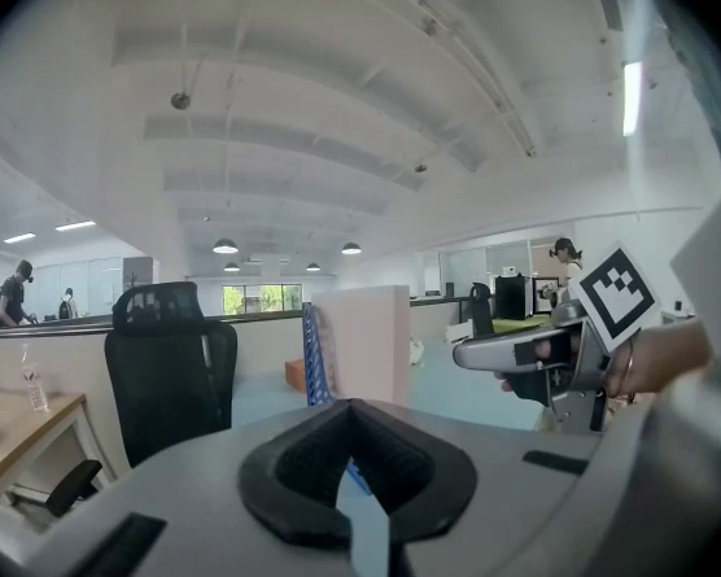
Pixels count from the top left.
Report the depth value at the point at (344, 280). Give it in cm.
approximately 574 cm

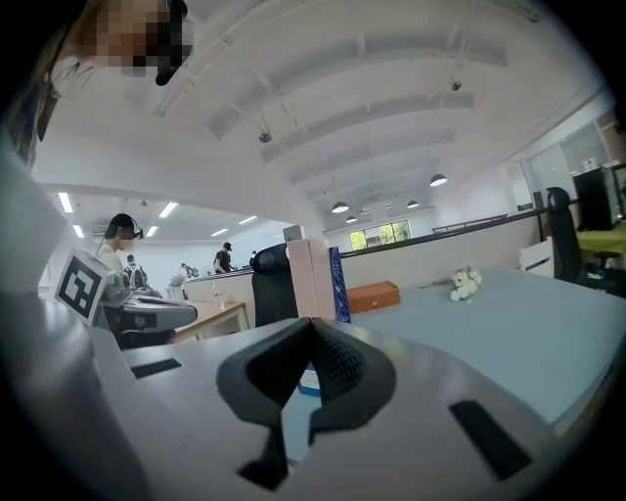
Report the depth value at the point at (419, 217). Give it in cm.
approximately 512 cm

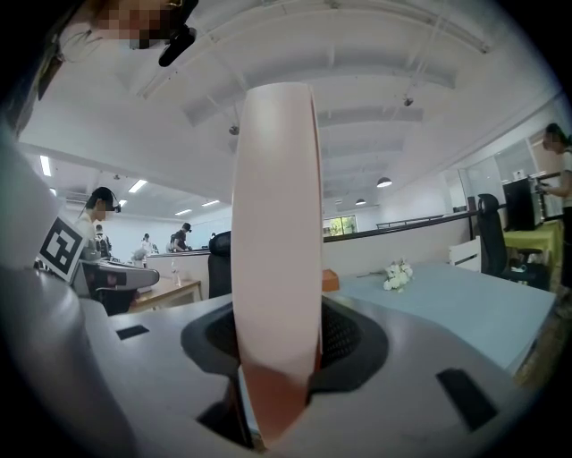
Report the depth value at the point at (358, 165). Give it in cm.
approximately 429 cm

